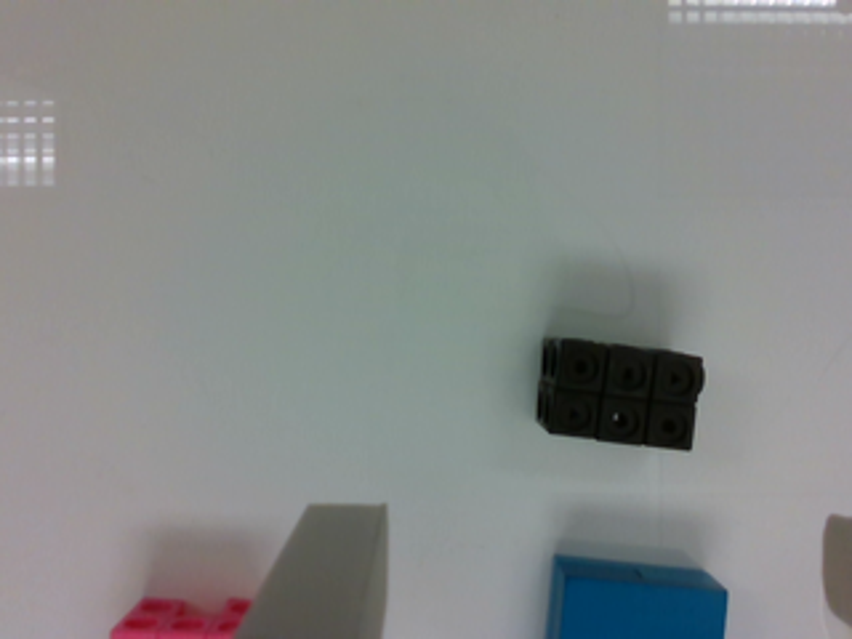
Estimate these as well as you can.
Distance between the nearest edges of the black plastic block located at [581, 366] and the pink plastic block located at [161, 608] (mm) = 192
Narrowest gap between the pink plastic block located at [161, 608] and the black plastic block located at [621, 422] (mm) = 196
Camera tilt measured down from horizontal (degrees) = 89
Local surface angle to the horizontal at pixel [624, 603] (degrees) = 2
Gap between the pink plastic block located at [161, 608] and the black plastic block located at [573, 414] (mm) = 181
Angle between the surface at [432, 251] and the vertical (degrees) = 90
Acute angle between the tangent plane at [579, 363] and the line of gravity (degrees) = 87
